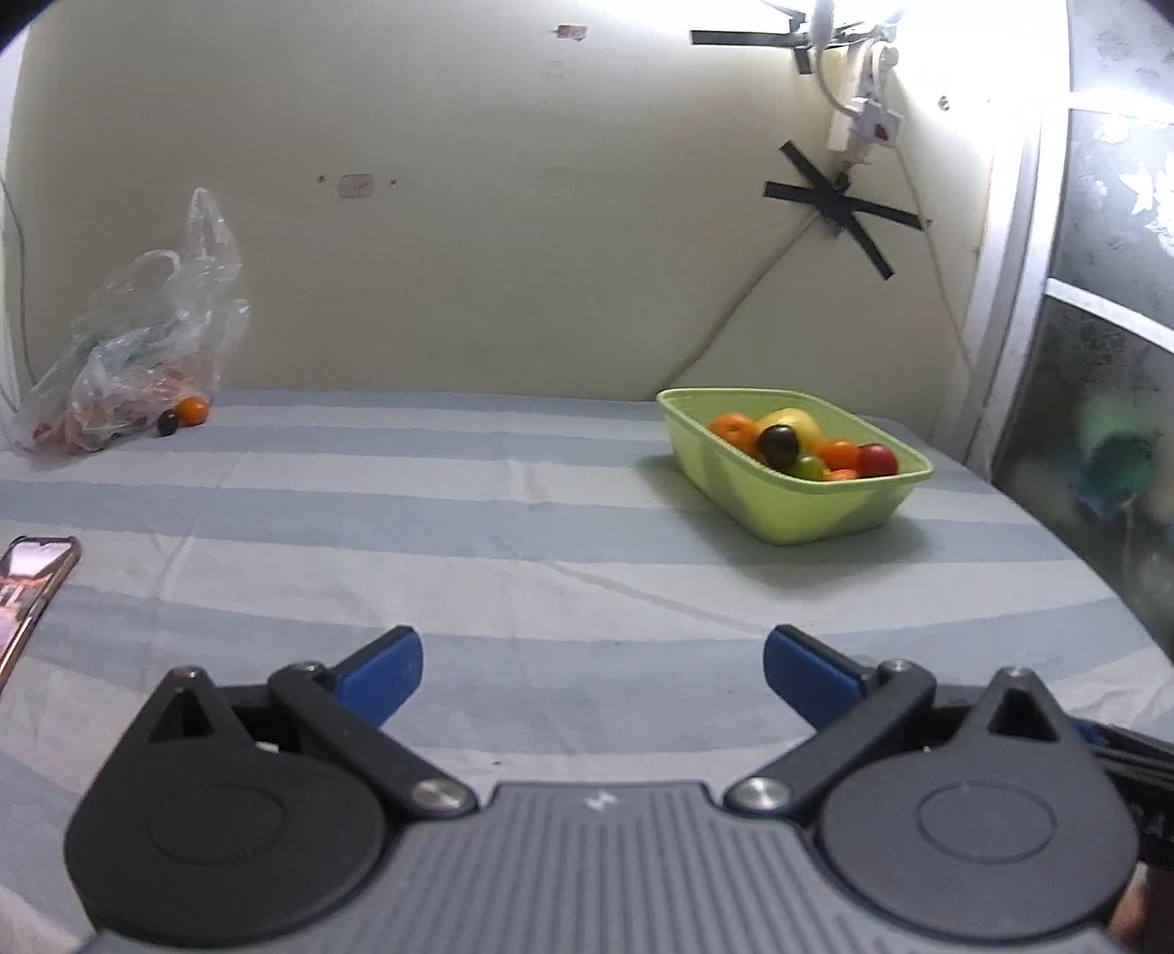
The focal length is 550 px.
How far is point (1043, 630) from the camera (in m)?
0.271
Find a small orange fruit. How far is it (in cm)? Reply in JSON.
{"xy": [193, 409], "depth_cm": 40.1}
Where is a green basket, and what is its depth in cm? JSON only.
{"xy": [780, 508], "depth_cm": 30.9}
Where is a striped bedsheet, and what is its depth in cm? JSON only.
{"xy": [593, 614], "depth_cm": 26.2}
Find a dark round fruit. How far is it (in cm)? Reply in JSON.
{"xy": [776, 442], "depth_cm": 32.5}
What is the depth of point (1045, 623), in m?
0.279
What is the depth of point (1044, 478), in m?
0.525
